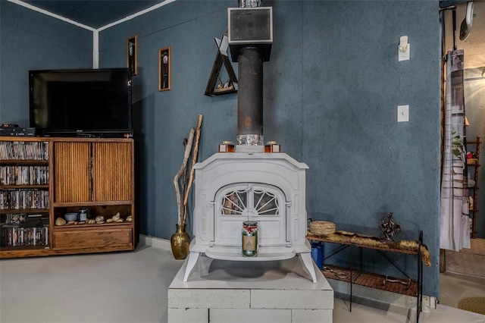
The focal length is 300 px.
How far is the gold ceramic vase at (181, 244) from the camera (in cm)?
295.1
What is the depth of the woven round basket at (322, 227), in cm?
218.6
